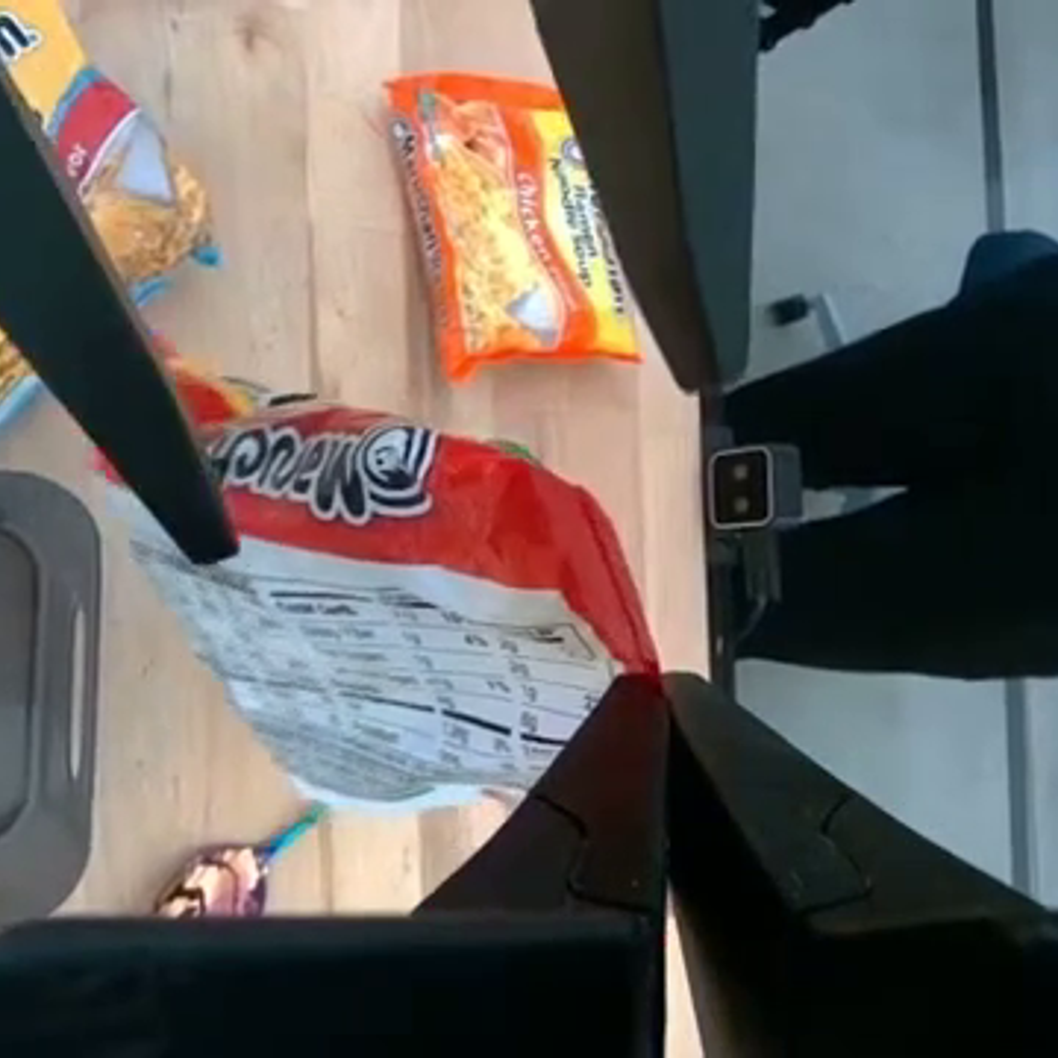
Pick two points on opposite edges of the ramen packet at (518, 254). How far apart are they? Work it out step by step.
True span ≈ 13.9 cm
Edge pixels: (482, 78), (541, 360)
Span in pixels = √((541 − 482)² + (360 − 78)²) = 288 px
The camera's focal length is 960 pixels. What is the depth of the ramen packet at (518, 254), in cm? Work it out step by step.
Distance = focal length × true span / span in pixels = 960 × 13.9 / 288 = 46.3 cm
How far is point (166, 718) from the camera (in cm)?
38.2
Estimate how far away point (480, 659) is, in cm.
11.8
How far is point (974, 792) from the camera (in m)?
1.883
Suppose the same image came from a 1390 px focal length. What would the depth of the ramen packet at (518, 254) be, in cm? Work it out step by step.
Distance = focal length × true span / span in pixels = 1390 × 13.9 / 288 = 67.1 cm
